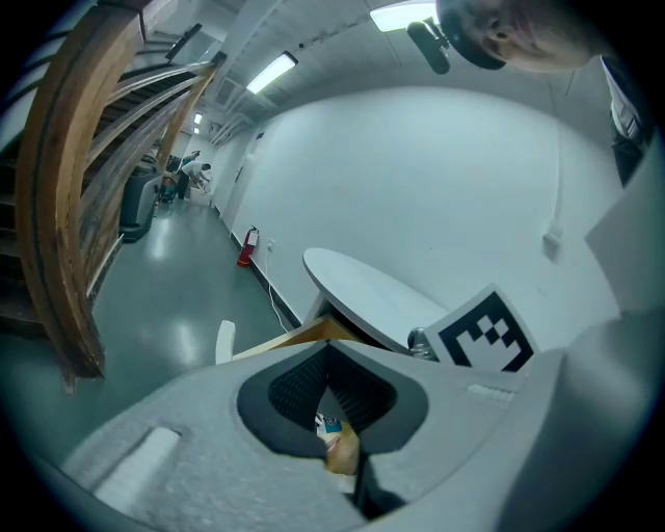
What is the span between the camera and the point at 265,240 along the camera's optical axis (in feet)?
5.26

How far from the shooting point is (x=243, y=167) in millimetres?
2465

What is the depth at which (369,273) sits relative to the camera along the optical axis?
1.789ft

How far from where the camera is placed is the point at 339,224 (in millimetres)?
1050

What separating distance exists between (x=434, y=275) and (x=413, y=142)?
82.4 centimetres

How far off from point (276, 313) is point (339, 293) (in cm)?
118.2

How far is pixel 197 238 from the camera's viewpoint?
1.79m

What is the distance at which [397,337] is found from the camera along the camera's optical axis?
20.3cm

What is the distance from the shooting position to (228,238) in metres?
2.21

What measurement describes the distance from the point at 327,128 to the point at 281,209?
36.74 inches

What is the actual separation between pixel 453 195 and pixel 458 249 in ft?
0.92

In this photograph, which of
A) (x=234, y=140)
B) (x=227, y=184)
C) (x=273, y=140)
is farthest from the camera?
(x=234, y=140)

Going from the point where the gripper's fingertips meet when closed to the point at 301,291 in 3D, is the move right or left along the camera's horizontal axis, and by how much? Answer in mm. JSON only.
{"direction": "left", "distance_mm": 237}

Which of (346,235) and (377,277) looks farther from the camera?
(346,235)

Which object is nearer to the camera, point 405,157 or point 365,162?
point 405,157

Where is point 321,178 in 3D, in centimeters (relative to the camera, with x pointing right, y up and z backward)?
(-7.9, 70.8, -120.3)

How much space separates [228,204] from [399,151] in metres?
3.14

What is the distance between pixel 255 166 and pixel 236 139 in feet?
9.61

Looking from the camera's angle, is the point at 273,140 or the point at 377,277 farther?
the point at 273,140

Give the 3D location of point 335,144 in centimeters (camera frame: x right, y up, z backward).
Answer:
(3.4, 102.0, -115.9)

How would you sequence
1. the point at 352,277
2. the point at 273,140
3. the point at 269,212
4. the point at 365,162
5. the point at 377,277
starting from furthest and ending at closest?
the point at 273,140 → the point at 269,212 → the point at 365,162 → the point at 377,277 → the point at 352,277

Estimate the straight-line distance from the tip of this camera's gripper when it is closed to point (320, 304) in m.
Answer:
0.32

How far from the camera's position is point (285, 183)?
151.2 cm

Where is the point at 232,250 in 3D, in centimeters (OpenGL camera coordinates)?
(-134.6, 17.3, -193.0)

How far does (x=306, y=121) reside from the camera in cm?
149.1

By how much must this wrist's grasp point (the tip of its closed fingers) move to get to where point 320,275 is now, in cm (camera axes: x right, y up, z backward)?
(-2.7, 3.1, -17.6)

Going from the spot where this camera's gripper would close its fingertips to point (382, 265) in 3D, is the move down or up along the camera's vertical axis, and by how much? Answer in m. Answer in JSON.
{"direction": "up", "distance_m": 0.043}
